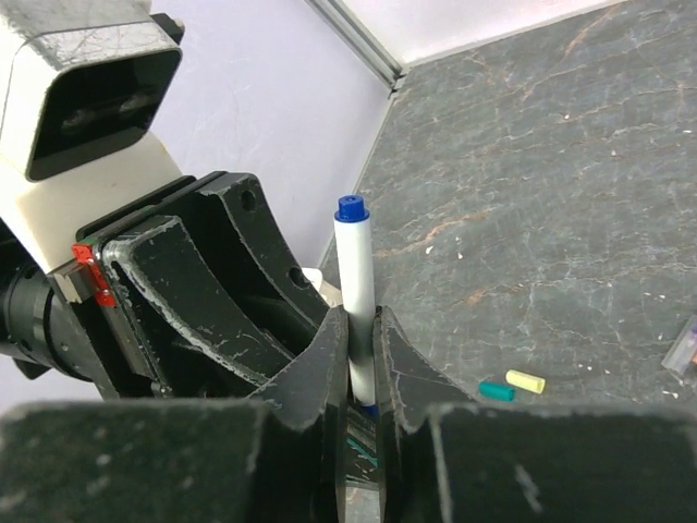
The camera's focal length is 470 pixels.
**How far does the camera sit from point (672, 40)?**
The scene depth at point (672, 40) is 44.0 centimetres.

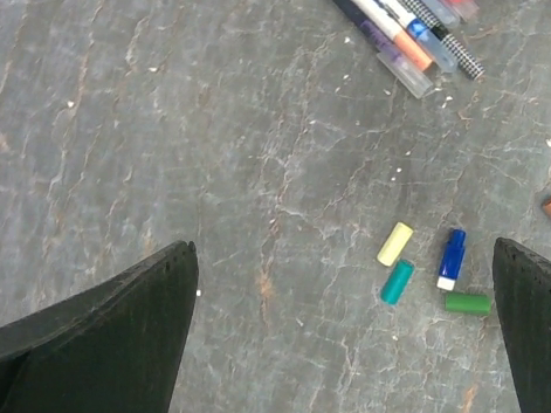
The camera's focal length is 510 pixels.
**How far does the camera sit from point (31, 107)?**
The scene depth at point (31, 107) is 44.9 centimetres.

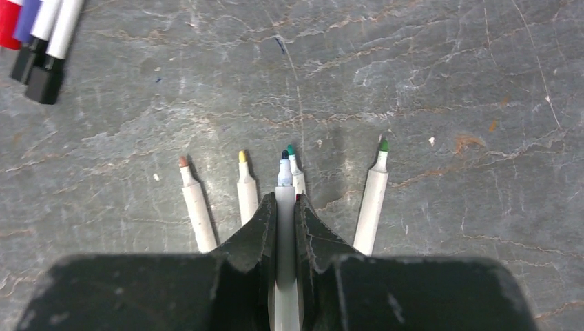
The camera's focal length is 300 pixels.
**How far does the camera sit from point (525, 150)?**
The scene depth at point (525, 150) is 18.8 centimetres.

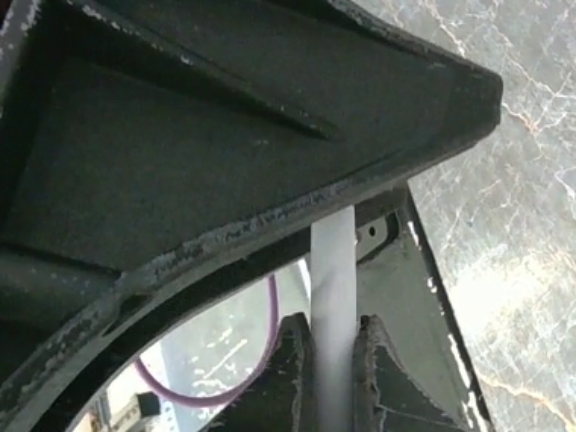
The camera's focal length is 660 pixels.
**How far does the camera sit from point (300, 355)?**
The scene depth at point (300, 355) is 11.3 centimetres.

